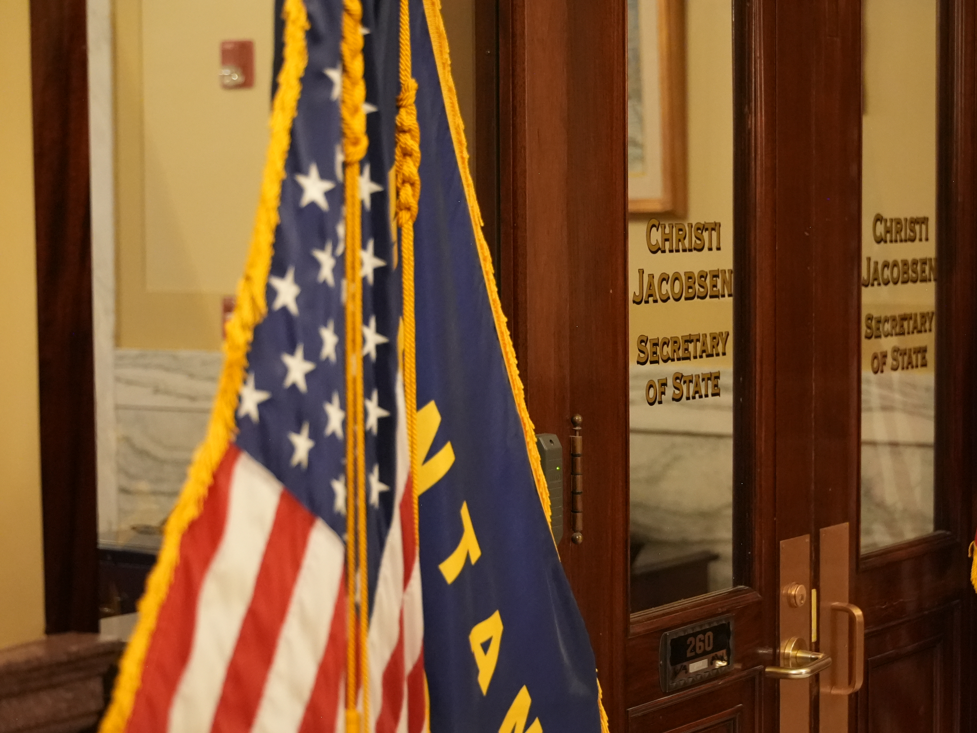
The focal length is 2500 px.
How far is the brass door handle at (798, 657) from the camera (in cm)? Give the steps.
Opposite edges: (766, 667), (829, 667)
Physical span ≈ 9.8 cm
Span in pixels = 829 − 766 = 63 px
Distance = focal length × physical span ÷ span in pixels = 2500 × 9.8 ÷ 63 = 388.9 cm
